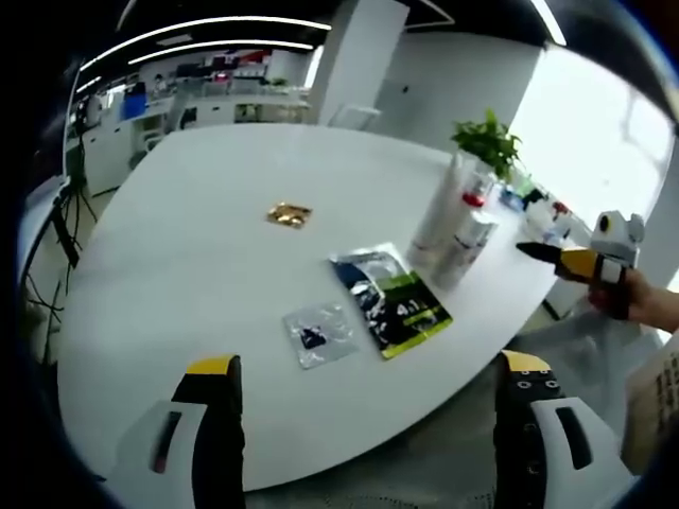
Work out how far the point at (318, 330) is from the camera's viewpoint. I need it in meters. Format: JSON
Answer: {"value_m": 0.226}
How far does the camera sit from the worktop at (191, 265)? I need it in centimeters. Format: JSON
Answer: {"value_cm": 22.7}
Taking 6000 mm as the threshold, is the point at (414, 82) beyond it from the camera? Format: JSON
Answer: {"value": false}
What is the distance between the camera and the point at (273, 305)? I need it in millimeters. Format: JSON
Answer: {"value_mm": 230}
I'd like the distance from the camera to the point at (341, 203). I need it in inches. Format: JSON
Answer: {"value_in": 17.1}
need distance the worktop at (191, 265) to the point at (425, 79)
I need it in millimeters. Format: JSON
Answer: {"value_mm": 3421}
